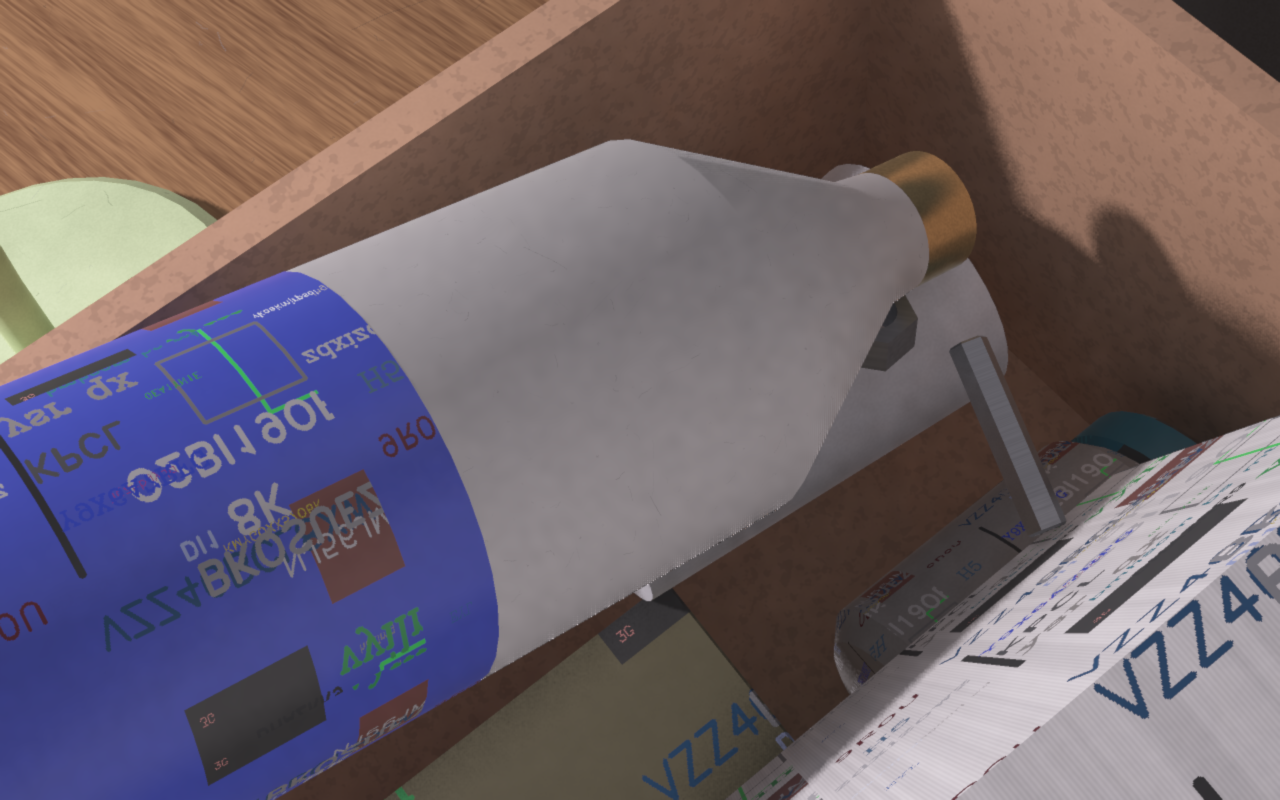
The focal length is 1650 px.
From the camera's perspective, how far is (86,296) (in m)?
0.543

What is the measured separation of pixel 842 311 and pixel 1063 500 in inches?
4.19

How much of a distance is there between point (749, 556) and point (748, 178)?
18.1 centimetres

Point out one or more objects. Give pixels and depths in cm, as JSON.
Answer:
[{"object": "bottle", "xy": [424, 458], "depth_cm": 28.1}]

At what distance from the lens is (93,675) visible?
25.2 cm

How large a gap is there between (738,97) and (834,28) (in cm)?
3.4

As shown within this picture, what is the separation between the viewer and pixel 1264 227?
372mm

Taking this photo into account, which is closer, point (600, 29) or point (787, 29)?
point (600, 29)

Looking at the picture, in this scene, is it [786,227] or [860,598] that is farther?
[860,598]

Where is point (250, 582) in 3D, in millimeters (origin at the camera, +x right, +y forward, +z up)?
(-62, 265, -29)

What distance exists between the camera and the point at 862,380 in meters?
0.410

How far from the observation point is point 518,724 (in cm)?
42.1

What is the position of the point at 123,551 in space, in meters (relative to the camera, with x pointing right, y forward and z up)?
(-0.080, 0.257, -0.024)

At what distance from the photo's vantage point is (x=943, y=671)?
11.92 inches

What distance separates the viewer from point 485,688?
19.07 inches

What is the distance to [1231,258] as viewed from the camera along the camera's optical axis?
39.0cm

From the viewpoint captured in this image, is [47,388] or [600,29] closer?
[47,388]

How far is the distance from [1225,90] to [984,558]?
12.5 cm
